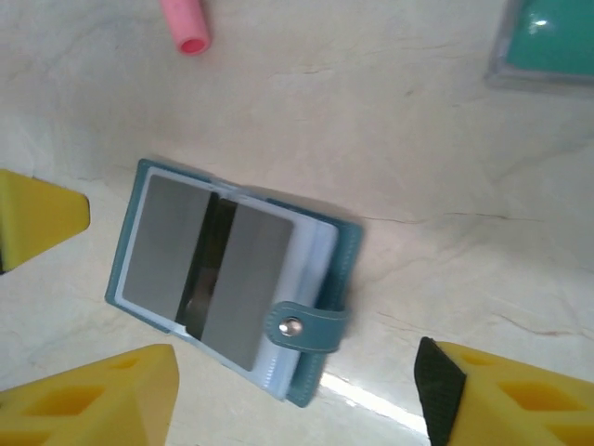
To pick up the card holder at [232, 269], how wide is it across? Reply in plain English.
roughly 9.8 cm
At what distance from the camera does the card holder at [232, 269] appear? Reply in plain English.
I'd say 21.0 cm.
